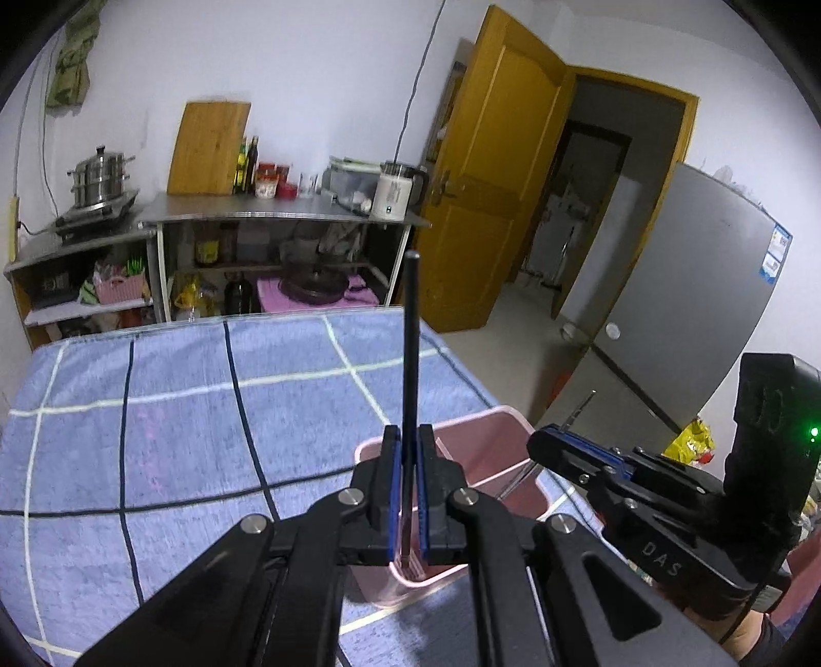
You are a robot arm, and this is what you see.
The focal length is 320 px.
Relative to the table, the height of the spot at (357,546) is 0.23 meters.
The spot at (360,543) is 0.23 meters above the table.
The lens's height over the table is 0.30 meters.
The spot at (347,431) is 0.00 meters above the table.
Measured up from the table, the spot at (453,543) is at 0.23 meters.
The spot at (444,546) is 0.23 meters above the table.
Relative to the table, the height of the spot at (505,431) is 0.12 meters.
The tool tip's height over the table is 0.20 meters.
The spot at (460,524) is 0.23 meters above the table.
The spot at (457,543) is 0.23 meters above the table.
